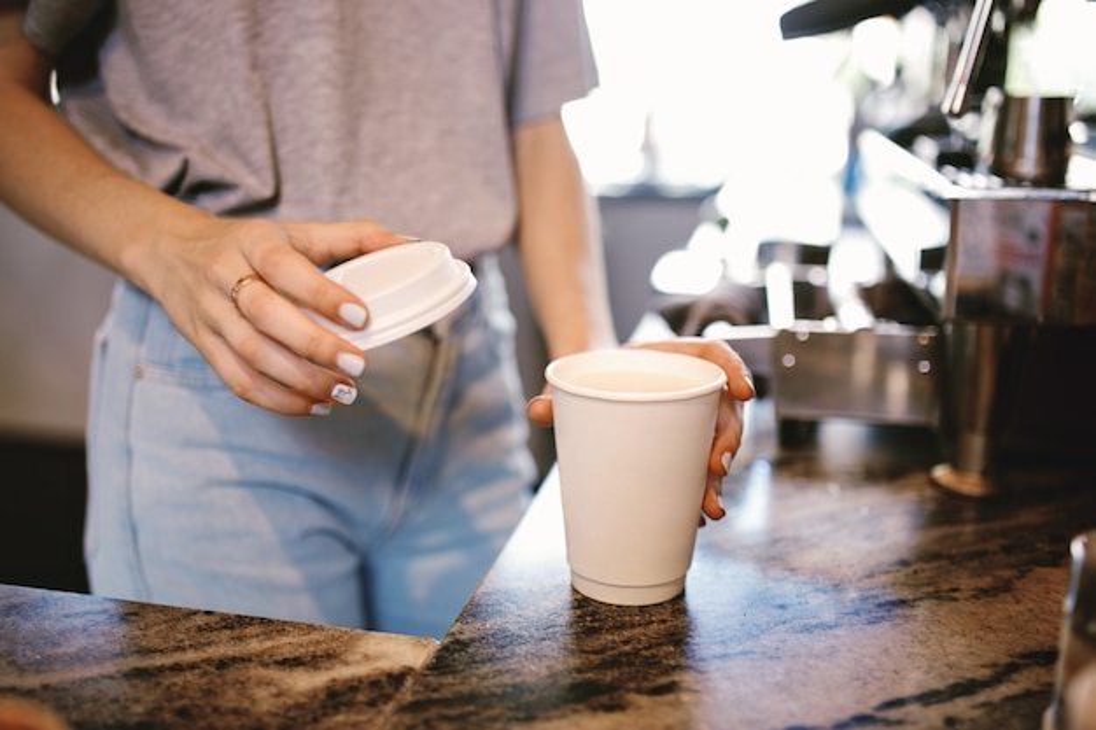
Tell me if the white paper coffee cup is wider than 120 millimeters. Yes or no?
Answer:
No.
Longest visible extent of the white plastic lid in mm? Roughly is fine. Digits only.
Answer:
87
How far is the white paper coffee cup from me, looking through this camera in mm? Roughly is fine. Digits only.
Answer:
795
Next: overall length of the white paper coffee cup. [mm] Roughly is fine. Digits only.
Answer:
138
